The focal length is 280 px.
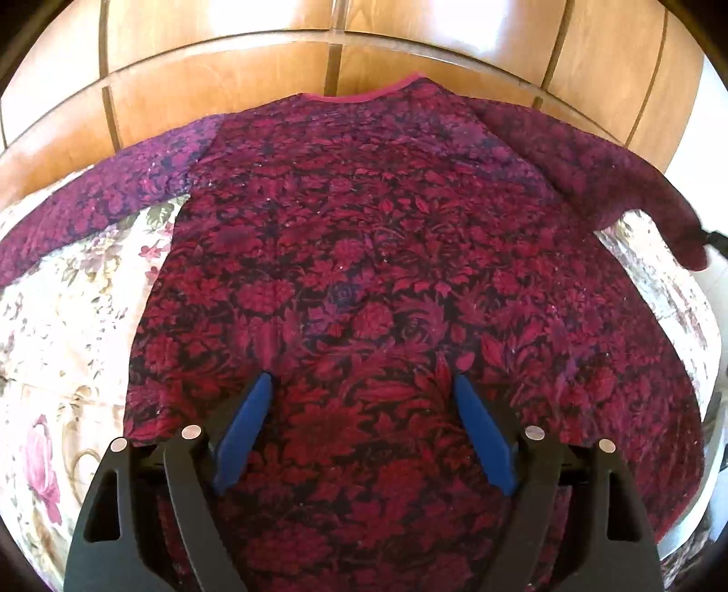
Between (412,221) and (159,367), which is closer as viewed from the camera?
(159,367)

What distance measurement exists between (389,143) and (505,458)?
0.265 m

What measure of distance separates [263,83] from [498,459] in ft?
1.555

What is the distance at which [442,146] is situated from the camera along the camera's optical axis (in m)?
0.243

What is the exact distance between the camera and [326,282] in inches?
5.33

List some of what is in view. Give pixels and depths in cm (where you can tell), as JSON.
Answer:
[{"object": "wooden panelling", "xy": [219, 91], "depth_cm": 28.5}, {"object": "floral bedcover", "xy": [68, 328]}]

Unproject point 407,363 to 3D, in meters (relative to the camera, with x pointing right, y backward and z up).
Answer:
(0.019, -0.116, -0.025)

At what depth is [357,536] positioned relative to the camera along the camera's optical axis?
0.233ft

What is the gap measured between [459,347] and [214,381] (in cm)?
10.8

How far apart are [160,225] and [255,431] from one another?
0.597 ft

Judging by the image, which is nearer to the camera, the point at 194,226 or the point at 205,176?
the point at 194,226

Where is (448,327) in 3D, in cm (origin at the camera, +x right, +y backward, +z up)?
(4.0, -12.8, -1.1)

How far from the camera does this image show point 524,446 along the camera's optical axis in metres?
0.064

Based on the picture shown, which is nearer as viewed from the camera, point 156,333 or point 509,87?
point 156,333

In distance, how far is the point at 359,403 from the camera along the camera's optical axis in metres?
0.103

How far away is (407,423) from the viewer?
0.100m

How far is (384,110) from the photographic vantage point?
0.237 meters

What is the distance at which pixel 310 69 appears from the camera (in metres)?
0.294
